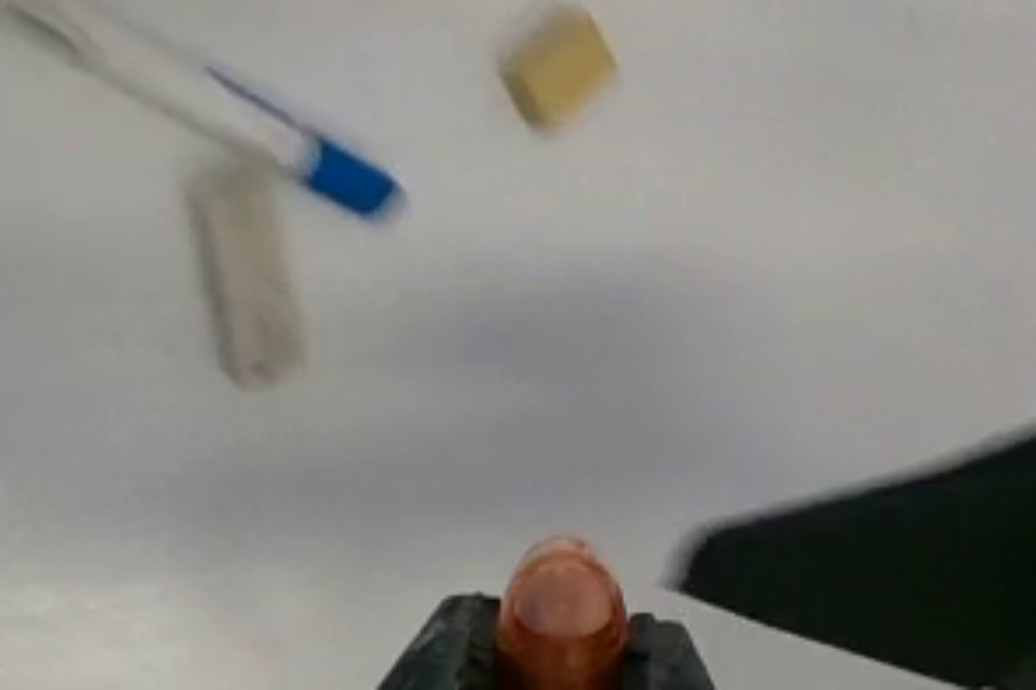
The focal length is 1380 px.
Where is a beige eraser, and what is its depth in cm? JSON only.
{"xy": [558, 68], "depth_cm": 41.5}
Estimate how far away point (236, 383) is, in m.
0.373
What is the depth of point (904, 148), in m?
0.560
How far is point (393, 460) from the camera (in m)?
0.424
